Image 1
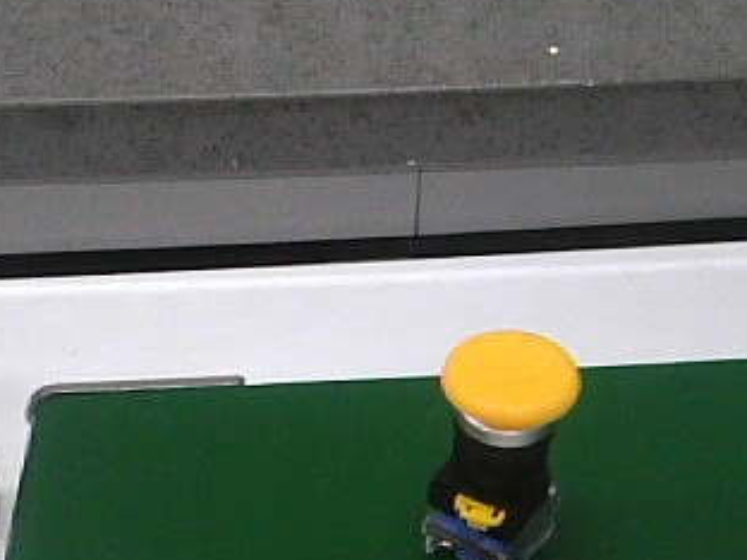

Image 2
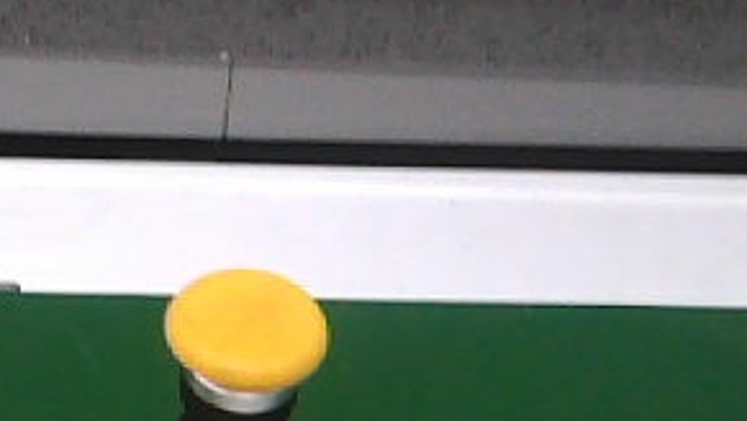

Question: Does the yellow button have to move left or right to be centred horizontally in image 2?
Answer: Right

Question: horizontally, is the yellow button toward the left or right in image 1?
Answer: Right

